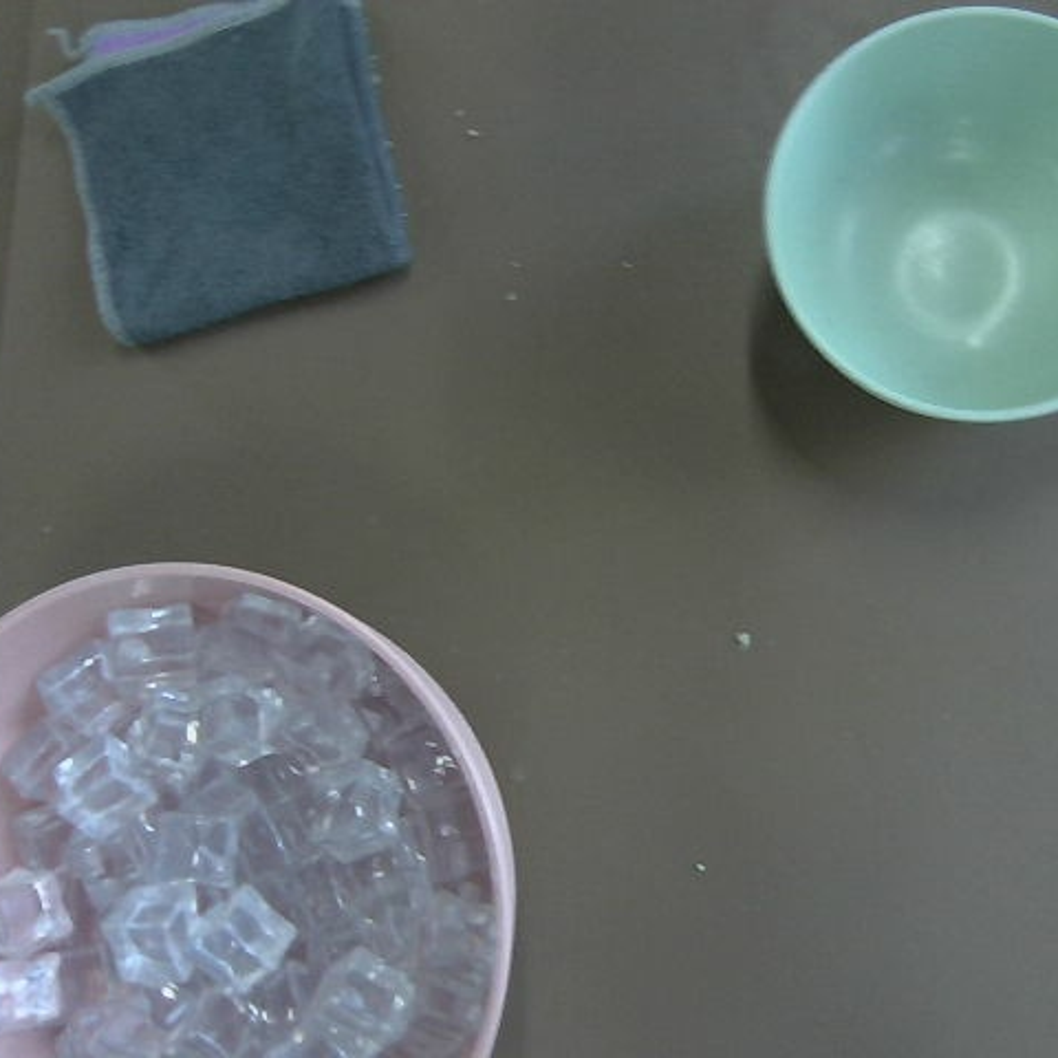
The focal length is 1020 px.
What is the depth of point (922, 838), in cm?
36.0
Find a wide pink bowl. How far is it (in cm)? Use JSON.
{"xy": [47, 627], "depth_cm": 30.6}
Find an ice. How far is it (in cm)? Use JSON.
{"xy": [243, 937], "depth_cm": 32.3}
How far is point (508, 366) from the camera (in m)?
0.391
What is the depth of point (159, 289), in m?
0.396
